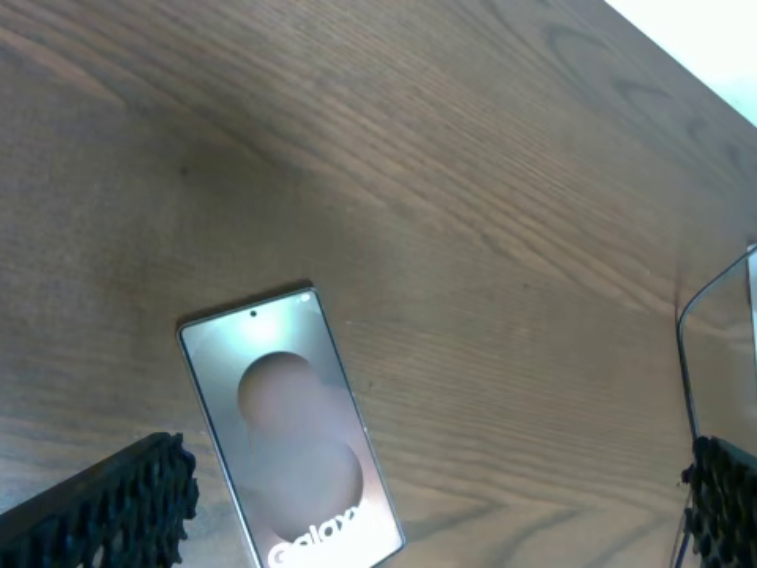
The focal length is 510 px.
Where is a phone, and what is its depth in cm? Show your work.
Pixel: (302, 472)
Edges: (222, 464), (359, 416)
Size in pixels = sqrt((359 - 222)^2 + (464 - 416)^2) = 145 px
Actual size ≈ 7.6 cm
Distance from the camera = focal length * actual size / size in pixels = 510 * 7.6 / 145 = 26.7 cm
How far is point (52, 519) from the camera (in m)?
0.064
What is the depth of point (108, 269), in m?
0.251
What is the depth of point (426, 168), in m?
0.379
